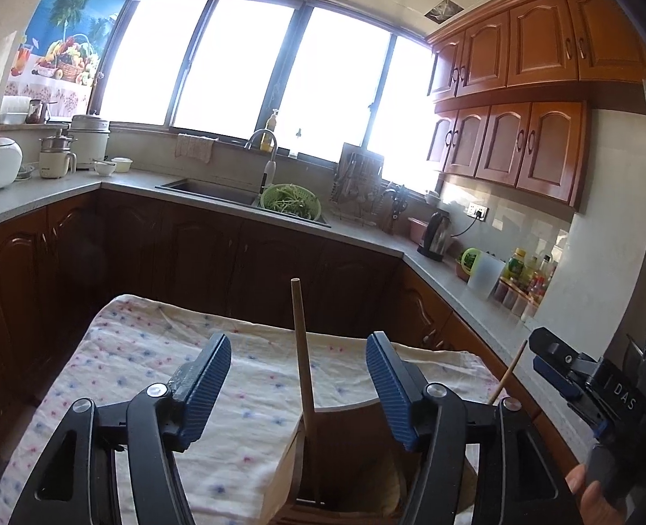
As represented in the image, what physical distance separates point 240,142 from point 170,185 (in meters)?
0.582

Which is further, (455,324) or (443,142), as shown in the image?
(443,142)

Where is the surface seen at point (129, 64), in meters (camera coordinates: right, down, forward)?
(-1.336, -1.455, 1.234)

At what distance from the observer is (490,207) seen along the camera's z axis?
139.4 centimetres

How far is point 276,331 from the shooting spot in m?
0.447

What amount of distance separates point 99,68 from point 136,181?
48.27 inches

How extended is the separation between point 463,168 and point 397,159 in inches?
23.81

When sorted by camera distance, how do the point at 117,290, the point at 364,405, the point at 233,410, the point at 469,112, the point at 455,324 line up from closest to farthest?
the point at 364,405 → the point at 233,410 → the point at 455,324 → the point at 117,290 → the point at 469,112

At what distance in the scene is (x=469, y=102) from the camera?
1.166m

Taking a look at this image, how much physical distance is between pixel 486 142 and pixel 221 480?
4.966 ft

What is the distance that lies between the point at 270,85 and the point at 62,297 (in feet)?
5.496

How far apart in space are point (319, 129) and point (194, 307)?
1.316 m

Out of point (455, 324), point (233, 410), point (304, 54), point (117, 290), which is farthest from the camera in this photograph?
point (304, 54)

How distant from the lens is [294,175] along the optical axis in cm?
157.2

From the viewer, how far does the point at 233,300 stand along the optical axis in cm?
120.7

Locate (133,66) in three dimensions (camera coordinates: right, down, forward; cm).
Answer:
(-129.9, -143.0, 125.0)

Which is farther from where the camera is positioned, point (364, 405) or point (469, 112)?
point (469, 112)

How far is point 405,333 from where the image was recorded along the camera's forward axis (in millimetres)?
1061

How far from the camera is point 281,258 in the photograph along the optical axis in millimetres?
1170

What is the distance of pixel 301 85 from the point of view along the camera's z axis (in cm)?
155.4

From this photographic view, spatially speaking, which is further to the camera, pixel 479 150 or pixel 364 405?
pixel 479 150

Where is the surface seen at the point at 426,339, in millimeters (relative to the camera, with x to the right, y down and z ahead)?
(375, 272, 920)

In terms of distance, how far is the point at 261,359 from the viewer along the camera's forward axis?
39.7 centimetres
